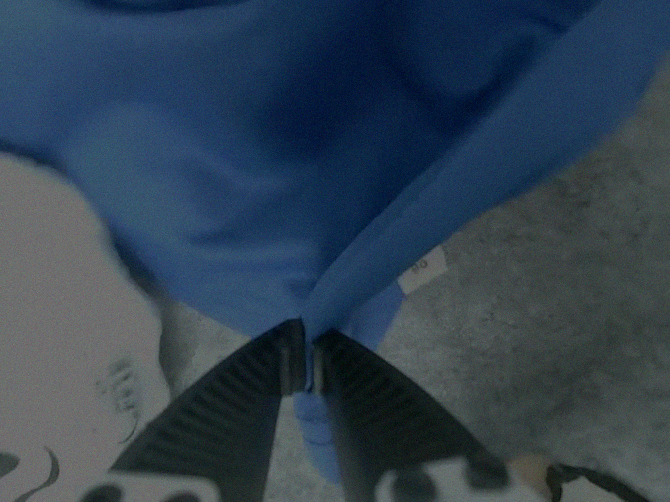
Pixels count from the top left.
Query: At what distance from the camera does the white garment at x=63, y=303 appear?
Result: about 159mm
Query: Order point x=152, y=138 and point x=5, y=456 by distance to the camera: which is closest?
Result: point x=152, y=138
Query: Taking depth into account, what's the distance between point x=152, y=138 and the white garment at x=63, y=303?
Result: about 64mm
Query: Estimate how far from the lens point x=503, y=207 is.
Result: about 173mm
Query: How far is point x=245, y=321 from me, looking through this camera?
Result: about 174mm
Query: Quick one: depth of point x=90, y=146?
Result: about 148mm
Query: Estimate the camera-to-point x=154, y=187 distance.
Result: about 151mm
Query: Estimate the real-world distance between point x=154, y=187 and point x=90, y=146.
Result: about 23mm
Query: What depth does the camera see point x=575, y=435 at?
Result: about 198mm
